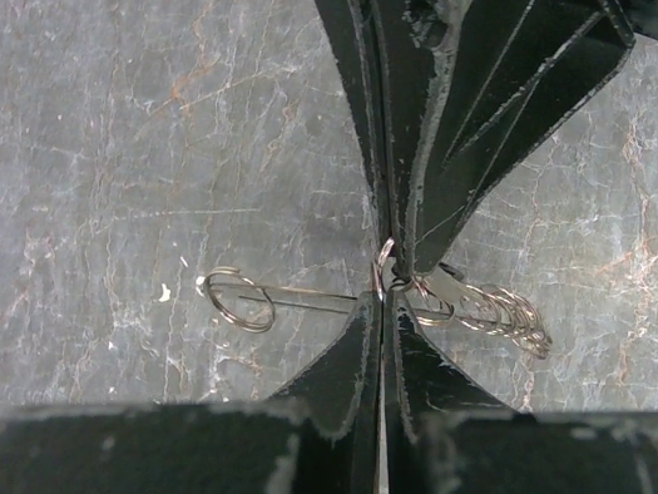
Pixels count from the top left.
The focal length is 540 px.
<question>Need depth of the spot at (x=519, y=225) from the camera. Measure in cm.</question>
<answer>28.7</answer>
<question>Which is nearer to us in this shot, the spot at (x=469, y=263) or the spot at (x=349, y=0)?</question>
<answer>spot at (x=349, y=0)</answer>
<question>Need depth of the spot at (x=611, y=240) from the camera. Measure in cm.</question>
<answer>27.1</answer>
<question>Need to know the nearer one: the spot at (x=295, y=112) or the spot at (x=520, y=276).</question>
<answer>spot at (x=520, y=276)</answer>
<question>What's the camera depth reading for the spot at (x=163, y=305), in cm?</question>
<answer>34.2</answer>
